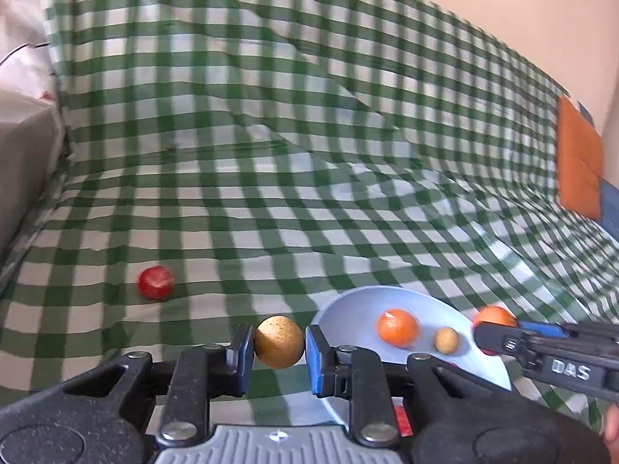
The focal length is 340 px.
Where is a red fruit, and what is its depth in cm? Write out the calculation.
Position in the image: (154, 281)
Endpoints: (156, 265), (156, 300)
Apparent size = 300 − 265 = 35 px
True size ≈ 3.2 cm
Depth = focal length × true size / apparent size = 340 × 3.2 / 35 = 31.1 cm
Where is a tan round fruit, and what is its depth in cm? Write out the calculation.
Position in the image: (278, 338)
Endpoints: (279, 316), (279, 368)
Apparent size = 368 − 316 = 52 px
True size ≈ 2.3 cm
Depth = focal length × true size / apparent size = 340 × 2.3 / 52 = 15.0 cm
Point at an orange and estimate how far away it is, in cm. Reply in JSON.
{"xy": [397, 326], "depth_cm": 29.1}
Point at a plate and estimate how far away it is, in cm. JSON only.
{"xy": [349, 318], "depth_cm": 31.5}
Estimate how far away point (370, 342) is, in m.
0.305
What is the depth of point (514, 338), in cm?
16.8
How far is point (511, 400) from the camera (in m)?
0.061
